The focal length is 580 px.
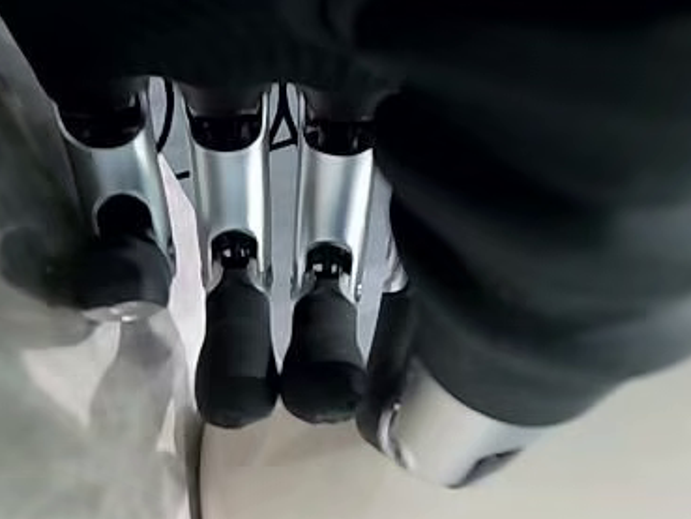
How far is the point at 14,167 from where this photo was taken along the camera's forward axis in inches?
4.18

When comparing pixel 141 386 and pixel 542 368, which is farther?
pixel 141 386

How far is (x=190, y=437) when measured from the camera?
15.3 cm

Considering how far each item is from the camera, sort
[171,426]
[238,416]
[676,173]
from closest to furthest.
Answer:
[676,173], [238,416], [171,426]

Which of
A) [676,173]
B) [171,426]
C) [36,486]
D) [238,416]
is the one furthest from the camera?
[171,426]

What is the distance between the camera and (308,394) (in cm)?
11.8

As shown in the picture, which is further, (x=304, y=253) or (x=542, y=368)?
(x=304, y=253)

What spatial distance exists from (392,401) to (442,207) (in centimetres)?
4.8

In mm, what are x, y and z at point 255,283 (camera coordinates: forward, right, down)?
(144, -22, 6)

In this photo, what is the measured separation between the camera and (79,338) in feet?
0.36

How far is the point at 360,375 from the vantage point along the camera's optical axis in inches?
4.72

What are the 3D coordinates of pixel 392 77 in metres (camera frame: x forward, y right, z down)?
(0.067, 0.005, -0.019)

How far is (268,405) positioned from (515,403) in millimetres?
59

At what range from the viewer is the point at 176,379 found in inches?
6.16

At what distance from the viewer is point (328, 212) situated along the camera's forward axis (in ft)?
0.46

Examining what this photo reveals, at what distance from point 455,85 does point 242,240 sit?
3.82 inches

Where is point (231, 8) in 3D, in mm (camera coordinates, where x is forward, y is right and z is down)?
(76, -14, -30)

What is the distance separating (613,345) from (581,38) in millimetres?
33

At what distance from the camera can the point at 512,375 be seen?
0.07 m

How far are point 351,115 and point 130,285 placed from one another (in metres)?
0.06

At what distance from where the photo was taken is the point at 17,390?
0.09m

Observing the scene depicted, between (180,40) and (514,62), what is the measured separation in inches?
1.96
